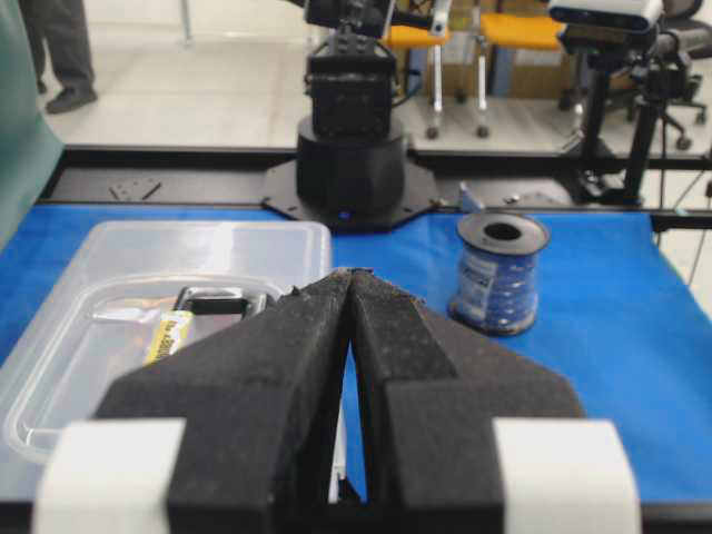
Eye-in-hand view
Tell me the distance from the viewpoint to the spot at pixel (559, 282). I need it in cm. A rough figure will do. Format: JSON
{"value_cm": 57}
Tell me the distance from the viewpoint to the spot at pixel (109, 427). I need it in cm. A rough figure will do. Format: JSON
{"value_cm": 6}
Tell me the distance from the viewpoint to the spot at pixel (21, 432). I need it in cm. A rough figure will do. Format: JSON
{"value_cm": 9}
Tell me the distance from the viewpoint to the spot at pixel (169, 461). I need it in cm. A rough figure will do. Format: JSON
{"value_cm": 5}
